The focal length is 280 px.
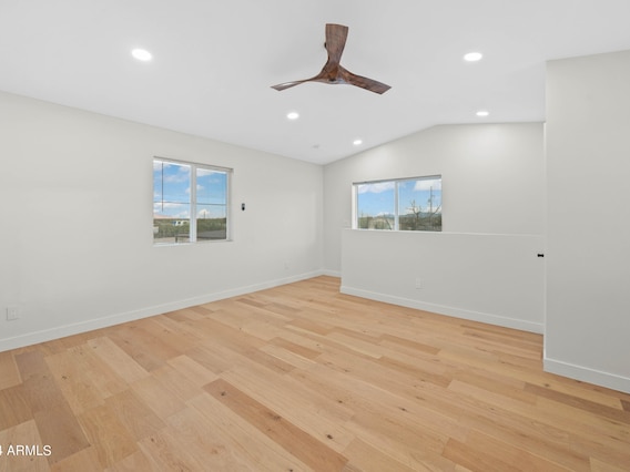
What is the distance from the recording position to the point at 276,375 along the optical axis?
87.2 inches

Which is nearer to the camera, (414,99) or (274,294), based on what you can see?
(414,99)

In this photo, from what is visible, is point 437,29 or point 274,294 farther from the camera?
point 274,294

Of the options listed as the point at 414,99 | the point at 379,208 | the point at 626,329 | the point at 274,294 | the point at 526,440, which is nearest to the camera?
the point at 526,440

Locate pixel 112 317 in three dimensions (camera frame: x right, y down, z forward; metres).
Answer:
(-2.29, 0.93, 3.32)

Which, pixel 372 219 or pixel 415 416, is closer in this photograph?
pixel 415 416

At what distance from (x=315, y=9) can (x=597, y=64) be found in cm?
215

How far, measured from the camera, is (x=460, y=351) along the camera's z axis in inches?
100

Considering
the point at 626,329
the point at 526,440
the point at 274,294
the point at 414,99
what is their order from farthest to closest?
1. the point at 274,294
2. the point at 414,99
3. the point at 626,329
4. the point at 526,440

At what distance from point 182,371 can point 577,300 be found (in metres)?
3.17

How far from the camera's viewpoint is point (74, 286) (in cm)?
309

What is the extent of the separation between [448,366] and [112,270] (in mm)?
3640

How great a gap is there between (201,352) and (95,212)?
6.54 feet

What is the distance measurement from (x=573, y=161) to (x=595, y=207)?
1.29 ft

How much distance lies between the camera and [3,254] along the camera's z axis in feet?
8.94

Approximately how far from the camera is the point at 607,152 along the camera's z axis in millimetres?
2003

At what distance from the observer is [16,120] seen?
9.08ft

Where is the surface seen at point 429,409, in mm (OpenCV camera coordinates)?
(736, 1107, 1767)

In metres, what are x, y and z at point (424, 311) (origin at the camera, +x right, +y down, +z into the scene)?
(1.46, 1.01, 3.68)

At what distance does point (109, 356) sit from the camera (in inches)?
101

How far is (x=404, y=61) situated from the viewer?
2.56m

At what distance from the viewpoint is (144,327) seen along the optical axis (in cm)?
326

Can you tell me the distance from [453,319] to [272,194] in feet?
11.6
